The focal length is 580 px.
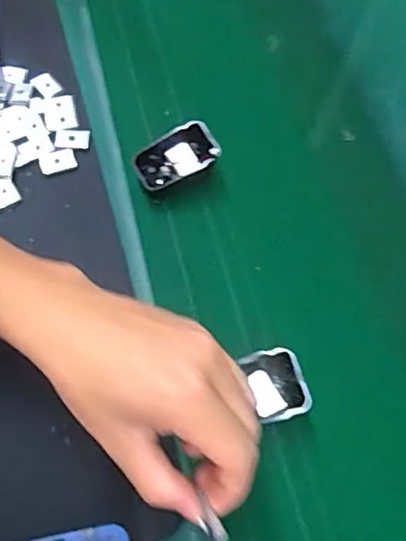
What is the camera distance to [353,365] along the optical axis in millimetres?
465

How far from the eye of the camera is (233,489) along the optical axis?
0.283 meters

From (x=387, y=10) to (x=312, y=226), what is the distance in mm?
507

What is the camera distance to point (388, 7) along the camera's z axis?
34.37 inches

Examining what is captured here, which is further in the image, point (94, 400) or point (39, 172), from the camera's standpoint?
point (39, 172)

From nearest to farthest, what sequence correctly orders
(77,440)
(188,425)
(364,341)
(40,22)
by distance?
(188,425) < (77,440) < (364,341) < (40,22)

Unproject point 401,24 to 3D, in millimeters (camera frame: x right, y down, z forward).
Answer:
(272, -346, 851)

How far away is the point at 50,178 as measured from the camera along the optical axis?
0.491m

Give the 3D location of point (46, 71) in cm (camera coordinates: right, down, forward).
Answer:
(-15.4, -19.6, 54.8)

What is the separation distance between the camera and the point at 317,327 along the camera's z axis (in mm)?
476

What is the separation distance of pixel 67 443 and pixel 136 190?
221 mm

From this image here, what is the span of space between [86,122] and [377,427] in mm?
346

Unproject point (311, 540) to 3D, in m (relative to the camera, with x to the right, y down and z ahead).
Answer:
(0.067, 0.175, 0.402)

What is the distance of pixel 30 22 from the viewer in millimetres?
588

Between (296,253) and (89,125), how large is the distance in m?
0.216

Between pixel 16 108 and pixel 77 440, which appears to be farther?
pixel 16 108

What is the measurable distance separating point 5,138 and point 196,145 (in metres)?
0.172

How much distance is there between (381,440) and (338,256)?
0.151 metres

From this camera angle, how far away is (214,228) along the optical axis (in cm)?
50.6

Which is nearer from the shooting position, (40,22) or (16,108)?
(16,108)

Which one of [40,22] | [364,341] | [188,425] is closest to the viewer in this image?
[188,425]

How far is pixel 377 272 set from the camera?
51.0cm

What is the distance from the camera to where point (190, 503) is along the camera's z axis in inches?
11.34
